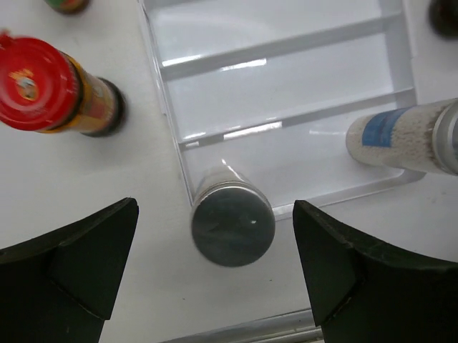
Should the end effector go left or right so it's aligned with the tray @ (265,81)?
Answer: Right
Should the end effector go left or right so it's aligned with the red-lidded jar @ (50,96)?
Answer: Left
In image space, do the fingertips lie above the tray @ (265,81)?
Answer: No
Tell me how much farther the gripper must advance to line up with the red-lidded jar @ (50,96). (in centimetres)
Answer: 8.4 cm
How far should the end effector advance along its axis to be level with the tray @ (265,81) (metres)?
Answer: 0.207 m
